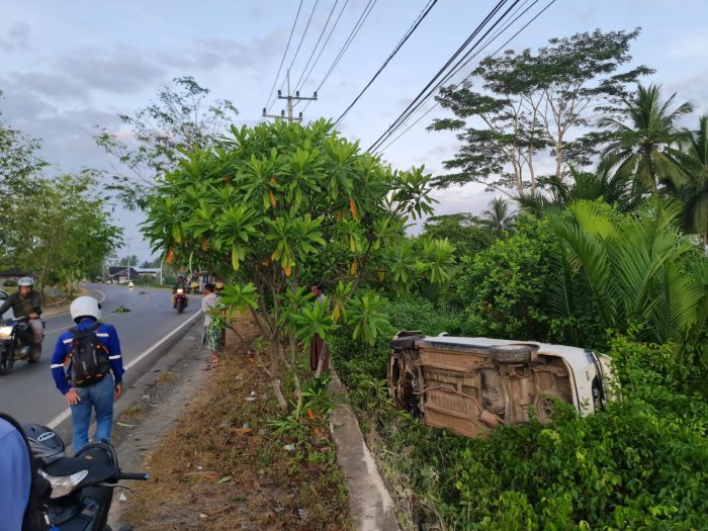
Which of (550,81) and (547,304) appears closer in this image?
(547,304)

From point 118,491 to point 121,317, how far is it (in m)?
18.4

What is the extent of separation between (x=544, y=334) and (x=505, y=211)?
83.0 ft

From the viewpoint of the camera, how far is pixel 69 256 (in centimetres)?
3522

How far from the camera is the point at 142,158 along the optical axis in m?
19.8

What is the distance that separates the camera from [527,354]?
4492 millimetres

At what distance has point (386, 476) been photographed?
171 inches

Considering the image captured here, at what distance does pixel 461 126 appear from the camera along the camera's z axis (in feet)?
103

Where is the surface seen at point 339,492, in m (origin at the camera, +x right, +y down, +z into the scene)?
(-0.12, 1.79, 4.07)

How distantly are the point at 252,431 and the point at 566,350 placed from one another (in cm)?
337

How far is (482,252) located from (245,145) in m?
3.58

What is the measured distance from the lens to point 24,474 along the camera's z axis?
1688mm

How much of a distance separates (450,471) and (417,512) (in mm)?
518

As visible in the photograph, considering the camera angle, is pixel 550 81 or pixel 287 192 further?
pixel 550 81

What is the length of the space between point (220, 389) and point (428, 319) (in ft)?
11.8

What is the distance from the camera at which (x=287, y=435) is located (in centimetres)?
539

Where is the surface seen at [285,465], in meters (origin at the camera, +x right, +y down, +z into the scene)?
(-0.62, 1.83, 4.70)

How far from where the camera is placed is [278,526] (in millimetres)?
3695

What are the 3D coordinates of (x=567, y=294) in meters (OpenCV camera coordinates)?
(2.48, 0.34, 5.98)

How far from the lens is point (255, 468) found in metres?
4.72

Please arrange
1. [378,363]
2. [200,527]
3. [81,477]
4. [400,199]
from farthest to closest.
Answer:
1. [378,363]
2. [400,199]
3. [200,527]
4. [81,477]

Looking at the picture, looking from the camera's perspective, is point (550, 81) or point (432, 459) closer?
point (432, 459)

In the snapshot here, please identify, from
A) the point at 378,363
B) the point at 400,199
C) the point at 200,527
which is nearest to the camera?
the point at 200,527
